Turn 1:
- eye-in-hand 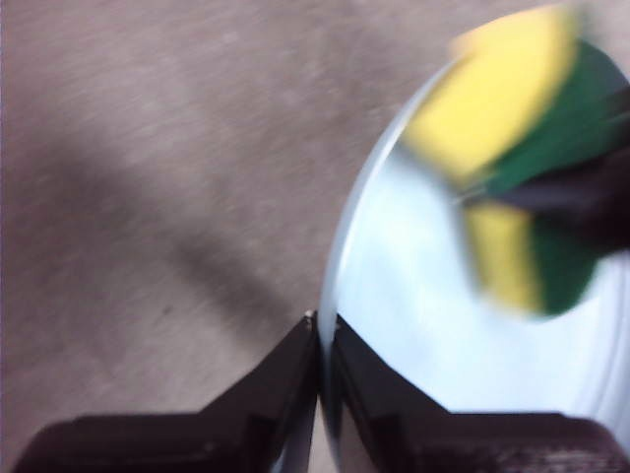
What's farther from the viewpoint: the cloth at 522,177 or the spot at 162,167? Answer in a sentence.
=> Of the cloth at 522,177 and the spot at 162,167, the more distant from the viewpoint is the spot at 162,167.
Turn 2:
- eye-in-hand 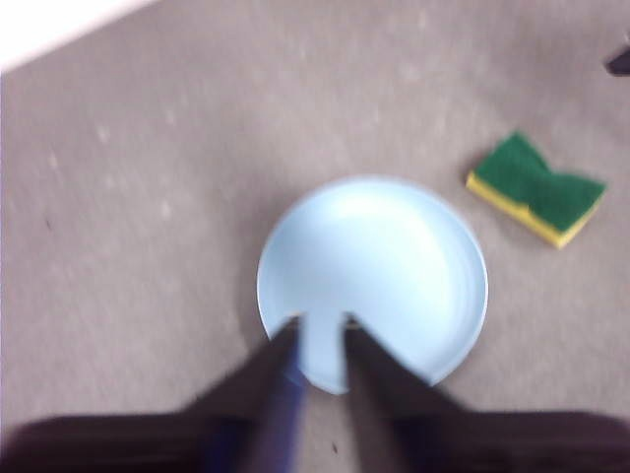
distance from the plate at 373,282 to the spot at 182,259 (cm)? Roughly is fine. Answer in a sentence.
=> The real-world distance between the plate at 373,282 and the spot at 182,259 is approximately 19cm.
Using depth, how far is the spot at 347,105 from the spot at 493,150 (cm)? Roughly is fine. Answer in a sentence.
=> The vector from the spot at 347,105 to the spot at 493,150 has a length of 17cm.
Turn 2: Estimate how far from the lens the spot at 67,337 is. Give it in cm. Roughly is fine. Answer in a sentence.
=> The range from the camera to the spot at 67,337 is 43cm.
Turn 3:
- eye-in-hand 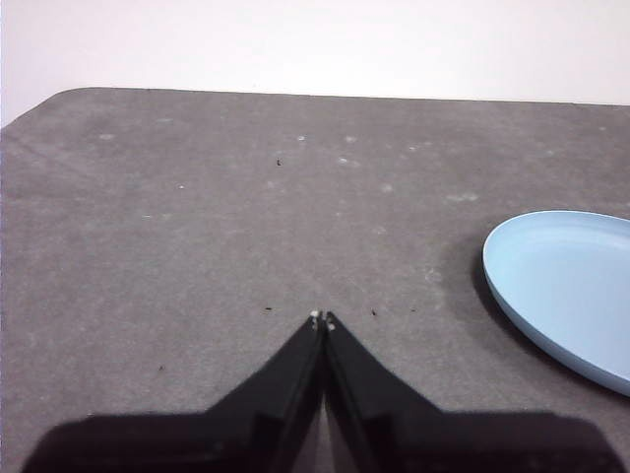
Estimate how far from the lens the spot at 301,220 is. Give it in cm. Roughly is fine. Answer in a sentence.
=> Looking through the camera, the spot at 301,220 is about 40cm away.
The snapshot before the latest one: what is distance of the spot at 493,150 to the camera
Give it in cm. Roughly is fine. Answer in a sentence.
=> Along the camera's viewing axis, the spot at 493,150 is 47cm out.
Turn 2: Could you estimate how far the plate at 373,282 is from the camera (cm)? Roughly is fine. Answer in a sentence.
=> The z-distance from the camera to the plate at 373,282 is 41cm.
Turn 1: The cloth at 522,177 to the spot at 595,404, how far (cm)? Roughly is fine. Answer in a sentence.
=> The direct distance between the cloth at 522,177 and the spot at 595,404 works out to 11cm.
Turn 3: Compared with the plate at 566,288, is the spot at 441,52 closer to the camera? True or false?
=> false
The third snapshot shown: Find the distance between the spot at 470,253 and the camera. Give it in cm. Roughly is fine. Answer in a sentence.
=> In camera coordinates, the spot at 470,253 has a depth of 37cm.
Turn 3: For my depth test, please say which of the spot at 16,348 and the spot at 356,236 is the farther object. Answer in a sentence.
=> Of the spot at 16,348 and the spot at 356,236, the camera is farther from the spot at 356,236.
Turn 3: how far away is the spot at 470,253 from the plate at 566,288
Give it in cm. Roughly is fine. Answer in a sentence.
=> distance from the plate at 566,288 to the spot at 470,253 is roughly 7cm
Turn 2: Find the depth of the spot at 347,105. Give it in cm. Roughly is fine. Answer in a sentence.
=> Relative to the camera, the spot at 347,105 sits at a depth of 52cm.
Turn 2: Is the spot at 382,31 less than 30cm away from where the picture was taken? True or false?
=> false
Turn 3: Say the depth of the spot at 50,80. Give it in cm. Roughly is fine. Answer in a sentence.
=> The camera sees the spot at 50,80 at a depth of 71cm.
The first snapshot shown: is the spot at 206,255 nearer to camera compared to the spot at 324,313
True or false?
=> false
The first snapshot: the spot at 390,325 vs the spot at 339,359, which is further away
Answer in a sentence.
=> Ranking the spot at 390,325 and the spot at 339,359 by depth, the farther comes out as the spot at 390,325.
